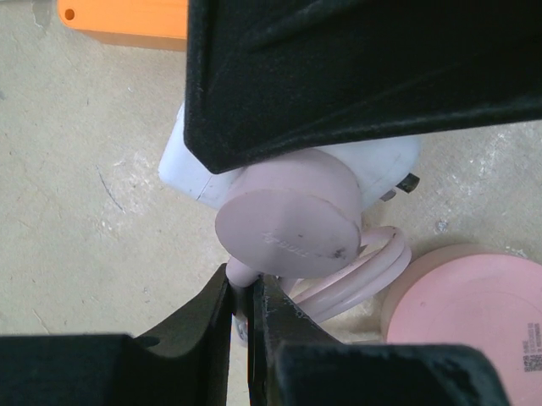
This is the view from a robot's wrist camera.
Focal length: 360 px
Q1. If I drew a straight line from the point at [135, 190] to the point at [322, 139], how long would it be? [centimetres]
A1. 18.6 centimetres

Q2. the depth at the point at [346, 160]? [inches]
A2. 3.5 inches

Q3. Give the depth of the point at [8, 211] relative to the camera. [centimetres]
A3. 24.4 centimetres

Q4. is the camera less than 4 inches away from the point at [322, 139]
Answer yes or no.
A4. yes

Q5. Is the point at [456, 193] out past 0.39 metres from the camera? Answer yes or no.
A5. no

